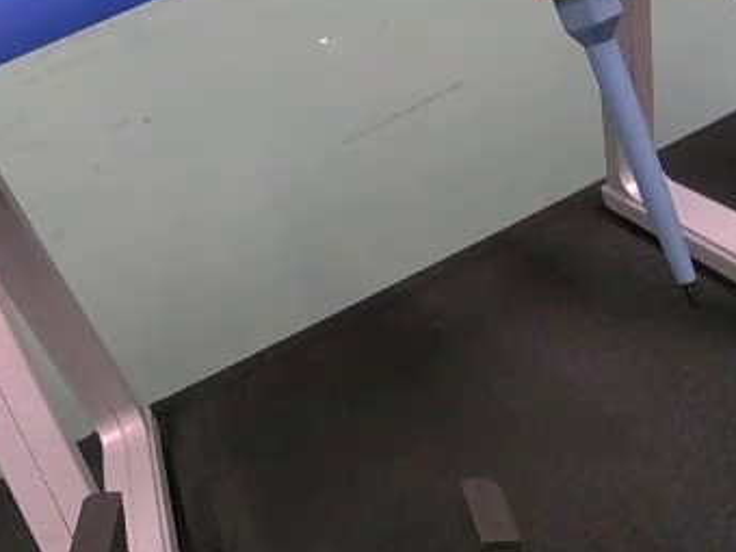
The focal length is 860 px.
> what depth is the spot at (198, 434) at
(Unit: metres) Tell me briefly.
I'd estimate 0.389 metres.
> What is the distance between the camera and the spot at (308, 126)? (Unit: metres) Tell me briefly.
It's about 0.675 metres away.
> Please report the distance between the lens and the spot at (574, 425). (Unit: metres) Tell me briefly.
It's 0.319 metres away.
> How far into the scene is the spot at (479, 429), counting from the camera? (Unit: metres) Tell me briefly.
Maybe 0.334 metres.
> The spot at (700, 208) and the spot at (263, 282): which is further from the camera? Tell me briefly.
The spot at (263, 282) sits farther back.
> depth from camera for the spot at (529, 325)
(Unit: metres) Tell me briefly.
Estimated at 0.374 metres.
